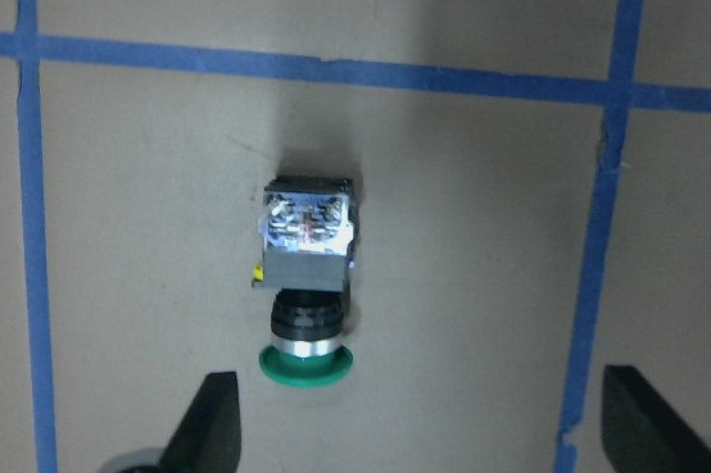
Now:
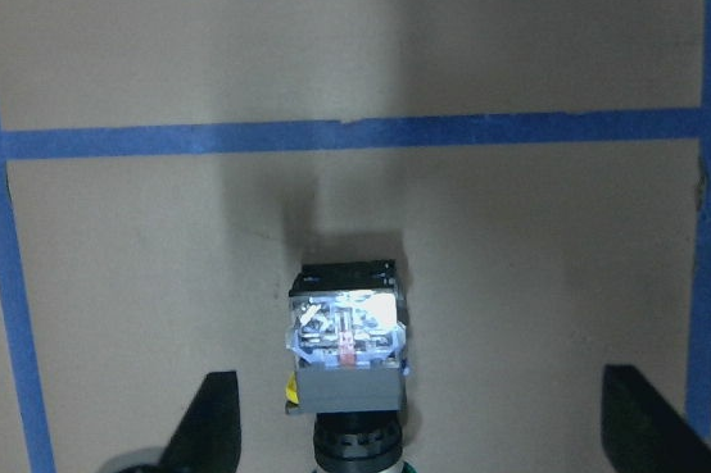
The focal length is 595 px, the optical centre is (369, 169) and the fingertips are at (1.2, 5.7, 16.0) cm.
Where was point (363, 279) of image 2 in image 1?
[325, 186]
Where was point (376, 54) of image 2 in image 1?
[355, 7]
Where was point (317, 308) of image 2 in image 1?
[286, 203]
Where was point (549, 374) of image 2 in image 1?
[467, 286]
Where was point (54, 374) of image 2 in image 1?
[58, 247]
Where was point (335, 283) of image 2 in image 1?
[302, 187]
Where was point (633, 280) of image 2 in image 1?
[541, 215]
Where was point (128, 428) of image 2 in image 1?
[117, 299]
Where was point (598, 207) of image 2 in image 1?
[519, 152]
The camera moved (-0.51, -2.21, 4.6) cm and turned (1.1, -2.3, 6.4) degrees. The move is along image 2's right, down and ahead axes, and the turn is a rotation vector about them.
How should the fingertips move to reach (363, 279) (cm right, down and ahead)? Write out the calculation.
Match in image 1: (325, 186)
Lens distortion: small
Corrected for the turn = (325, 186) rotated by (-1.1, 2.3, -6.4) degrees = (352, 201)
Shift in y = 201 - 279 = -78 px
Pixels from centre = 201 - 169 = 32 px
Depth = (focal length × move down - pixels from centre × move ahead) / shift = (595 × (-2.21) - 32 × 4.6) / (-78) = (-1314.95 - 147.2) / (-78) = -1462.15 / (-78) = 18.7 cm
Right of the camera = (x - centre x) × depth / focal length = (363 - 369) × 18.7 / 595 = -0.2 cm
Down from the camera = (y - centre y) × depth / focal length = (279 - 169) × 18.7 / 595 = 3.5 cm
Offset = (right, down, depth) - fingertips = (-0.2, 3.5, 18.7) - (1.2, 5.7, 16.0) = (-1.4, -2.2, 2.7) cm
Between the fingers? no
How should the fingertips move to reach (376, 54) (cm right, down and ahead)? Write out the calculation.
Match in image 1: (355, 7)
Lens distortion: small
Corrected for the turn = (355, 7) rotated by (-1.1, 2.3, -6.4) degrees = (362, 21)
Shift in y = 21 - 54 = -33 px
Pixels from centre = 21 - 169 = -148 px
Depth = (focal length × move down - pixels from centre × move ahead) / shift = (595 × (-2.21) - (-148) × 4.6) / (-33) = (-1314.95 - (-680.8)) / (-33) = -634.15 / (-33) = 19.2 cm
Right of the camera = (x - centre x) × depth / focal length = (376 - 369) × 19.2 / 595 = 0.2 cm
Down from the camera = (y - centre y) × depth / focal length = (54 - 169) × 19.2 / 595 = -3.7 cm
Offset = (right, down, depth) - fingertips = (0.2, -3.7, 19.2) - (1.2, 5.7, 16.0) = (-1.0, -9.4, 3.2) cm
Between the fingers? no
